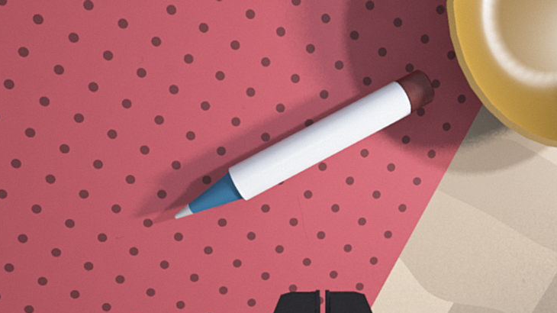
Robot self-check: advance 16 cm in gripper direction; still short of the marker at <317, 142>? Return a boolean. False
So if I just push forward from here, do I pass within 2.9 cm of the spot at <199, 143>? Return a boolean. False
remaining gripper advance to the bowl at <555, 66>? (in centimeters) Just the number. 13.6
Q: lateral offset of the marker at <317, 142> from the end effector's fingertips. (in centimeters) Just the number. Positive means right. -0.2
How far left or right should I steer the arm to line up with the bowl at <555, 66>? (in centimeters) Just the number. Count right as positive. 11.9
